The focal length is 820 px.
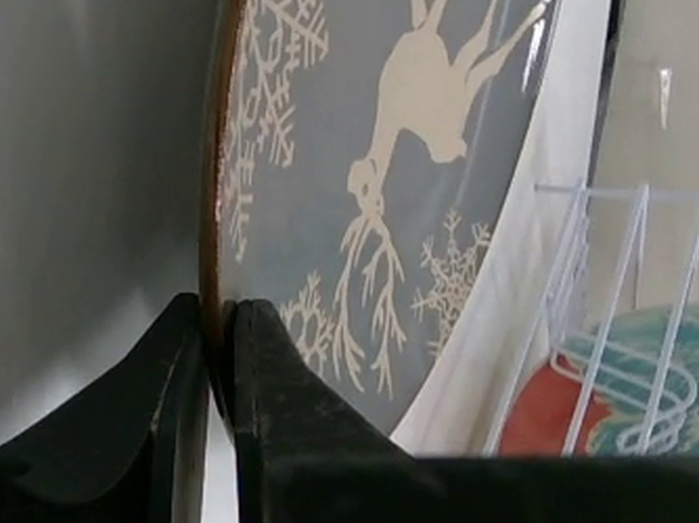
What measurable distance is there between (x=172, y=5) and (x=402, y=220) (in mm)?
107

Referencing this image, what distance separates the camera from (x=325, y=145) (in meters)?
0.179

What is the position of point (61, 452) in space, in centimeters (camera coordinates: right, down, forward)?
(-2.8, 1.8, 7.6)

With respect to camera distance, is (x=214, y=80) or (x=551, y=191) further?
(x=551, y=191)

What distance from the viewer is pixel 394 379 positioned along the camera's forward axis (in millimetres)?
239

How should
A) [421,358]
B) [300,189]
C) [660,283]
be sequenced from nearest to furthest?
[300,189] → [421,358] → [660,283]

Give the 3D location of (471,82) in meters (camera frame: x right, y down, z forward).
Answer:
(0.035, -0.053, 0.243)

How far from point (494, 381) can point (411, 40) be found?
28.6cm

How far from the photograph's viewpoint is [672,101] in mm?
558

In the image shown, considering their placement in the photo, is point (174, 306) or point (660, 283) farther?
point (660, 283)

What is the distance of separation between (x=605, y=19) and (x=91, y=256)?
0.427 meters

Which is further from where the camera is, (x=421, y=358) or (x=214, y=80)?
(x=421, y=358)

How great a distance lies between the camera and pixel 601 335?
1.528ft

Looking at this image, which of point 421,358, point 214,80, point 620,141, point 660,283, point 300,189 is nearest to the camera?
point 214,80

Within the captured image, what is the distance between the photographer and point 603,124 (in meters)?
0.593

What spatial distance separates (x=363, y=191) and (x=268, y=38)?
0.064 metres

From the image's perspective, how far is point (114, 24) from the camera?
0.411 feet

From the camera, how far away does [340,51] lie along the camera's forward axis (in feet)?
0.572

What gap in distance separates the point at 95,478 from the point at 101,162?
74 mm

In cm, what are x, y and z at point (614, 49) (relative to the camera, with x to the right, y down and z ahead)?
(17.3, -14.1, 55.6)

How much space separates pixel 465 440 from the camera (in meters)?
0.429

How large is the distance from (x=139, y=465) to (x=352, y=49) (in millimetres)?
126

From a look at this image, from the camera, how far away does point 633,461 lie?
0.119 ft
